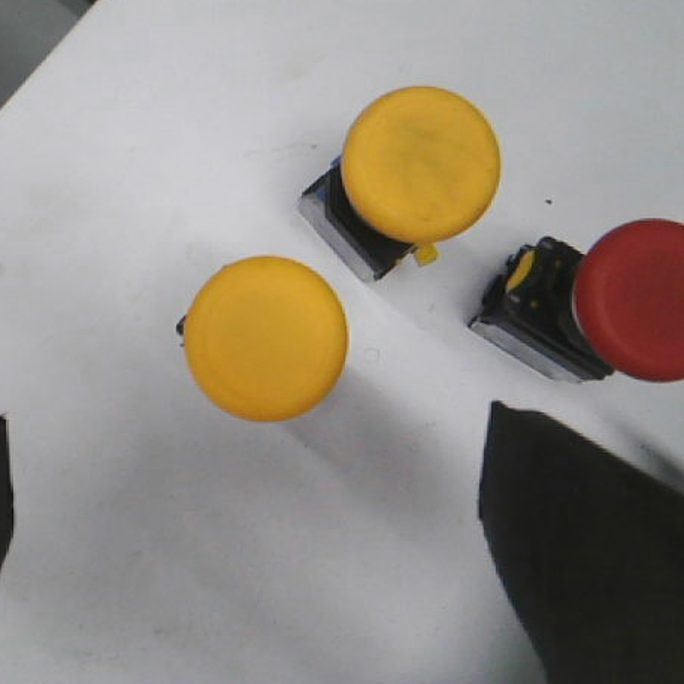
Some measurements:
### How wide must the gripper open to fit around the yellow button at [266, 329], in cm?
About 4 cm

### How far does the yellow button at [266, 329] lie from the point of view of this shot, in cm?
About 17 cm

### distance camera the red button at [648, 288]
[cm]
About 17 cm

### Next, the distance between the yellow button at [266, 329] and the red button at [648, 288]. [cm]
About 9 cm

